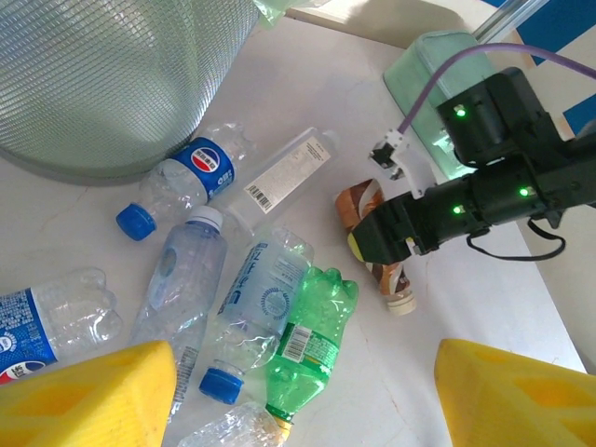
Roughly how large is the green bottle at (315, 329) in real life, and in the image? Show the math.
True size: about 14.4 cm
Edge pixels: (276, 420), (340, 274)
Apparent size = sqrt((340 - 276)^2 + (420 - 274)^2) = 159 px
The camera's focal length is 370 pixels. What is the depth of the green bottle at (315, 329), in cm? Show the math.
Distance from the camera = focal length * true size / apparent size = 370 * 14.4 / 159 = 33.5 cm
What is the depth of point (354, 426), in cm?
37.5
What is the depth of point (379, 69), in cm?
66.7
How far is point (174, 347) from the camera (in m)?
0.276
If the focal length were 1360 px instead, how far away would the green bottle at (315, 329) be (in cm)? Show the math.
Distance from the camera = focal length * true size / apparent size = 1360 * 14.4 / 159 = 123.2 cm
